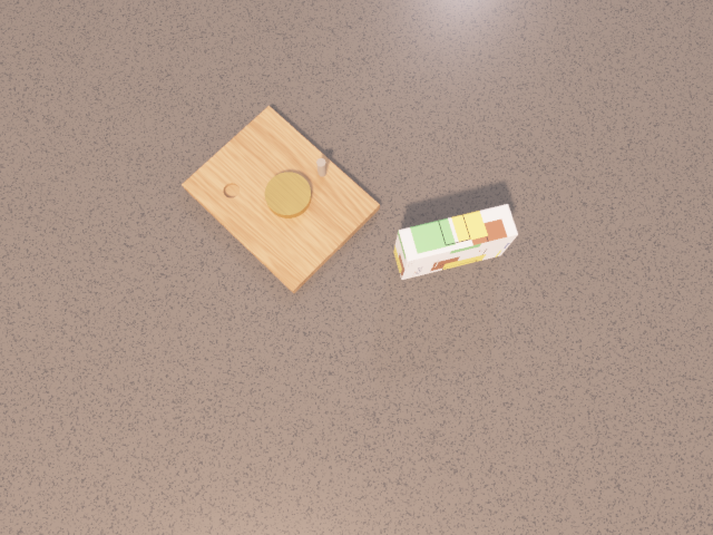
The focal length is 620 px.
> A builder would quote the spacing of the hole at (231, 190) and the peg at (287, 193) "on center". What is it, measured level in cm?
4cm
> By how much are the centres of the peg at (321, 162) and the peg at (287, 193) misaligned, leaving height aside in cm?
3cm
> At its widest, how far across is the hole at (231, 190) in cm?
1cm
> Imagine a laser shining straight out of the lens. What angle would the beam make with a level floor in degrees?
75°
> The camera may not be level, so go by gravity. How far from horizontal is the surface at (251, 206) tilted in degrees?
0°
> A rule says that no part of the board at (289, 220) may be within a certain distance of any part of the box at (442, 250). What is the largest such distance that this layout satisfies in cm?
3cm
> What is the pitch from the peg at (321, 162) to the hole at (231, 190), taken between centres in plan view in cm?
6cm
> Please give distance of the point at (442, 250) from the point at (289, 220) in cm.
10cm
